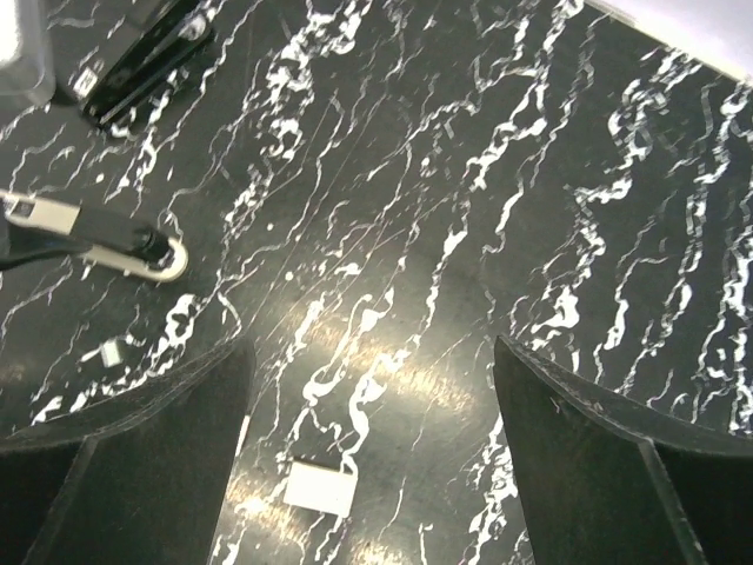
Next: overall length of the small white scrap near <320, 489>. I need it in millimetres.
about 54 millimetres
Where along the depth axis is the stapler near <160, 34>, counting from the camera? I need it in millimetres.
about 401 millimetres
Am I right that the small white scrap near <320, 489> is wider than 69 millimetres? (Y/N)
N
